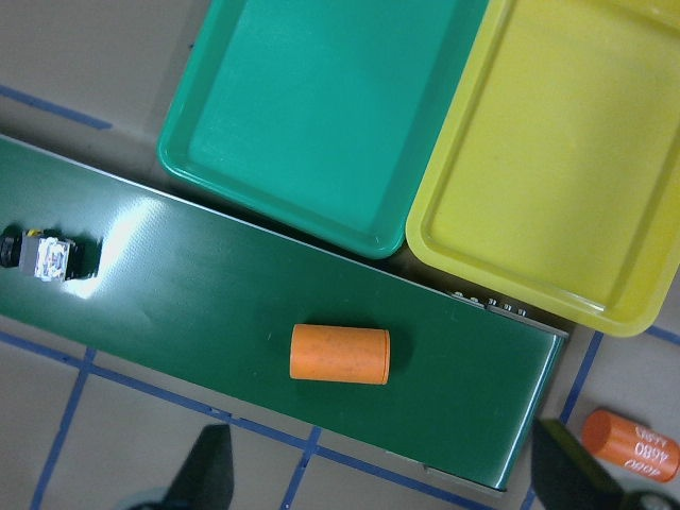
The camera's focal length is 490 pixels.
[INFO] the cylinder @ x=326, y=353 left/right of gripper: Left.
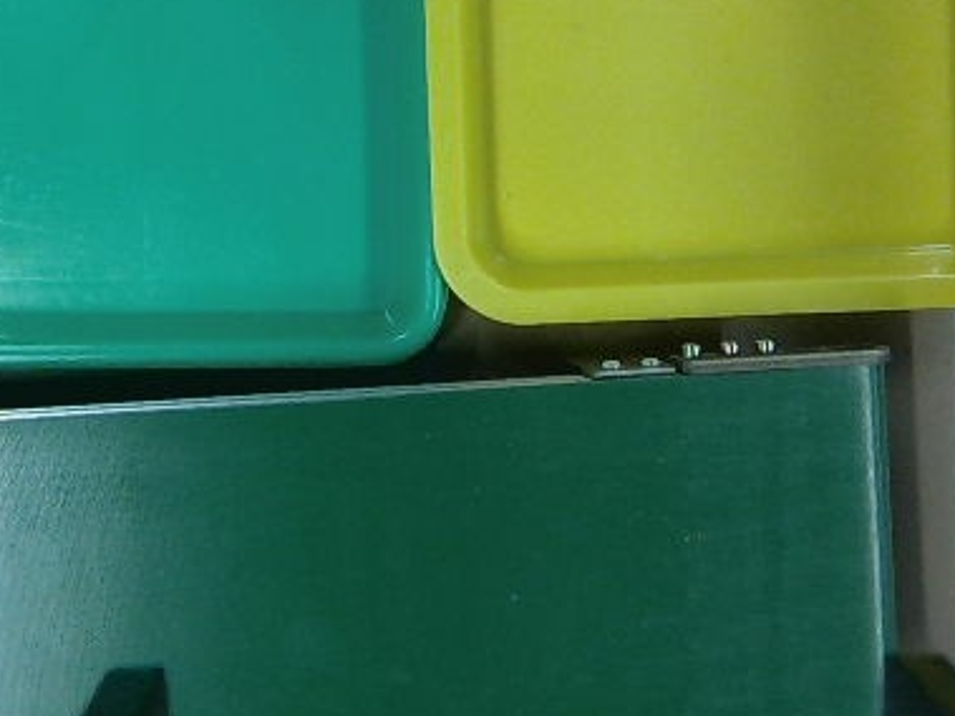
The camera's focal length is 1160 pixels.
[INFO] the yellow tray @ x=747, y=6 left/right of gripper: Right.
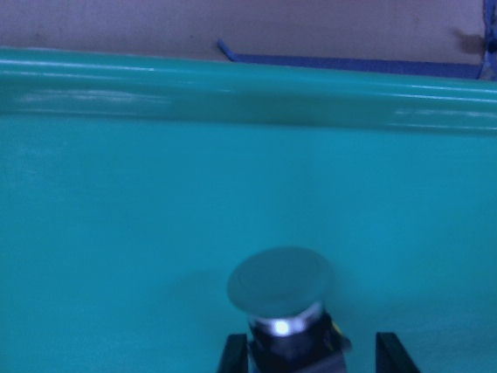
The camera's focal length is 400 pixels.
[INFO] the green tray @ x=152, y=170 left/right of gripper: Left.
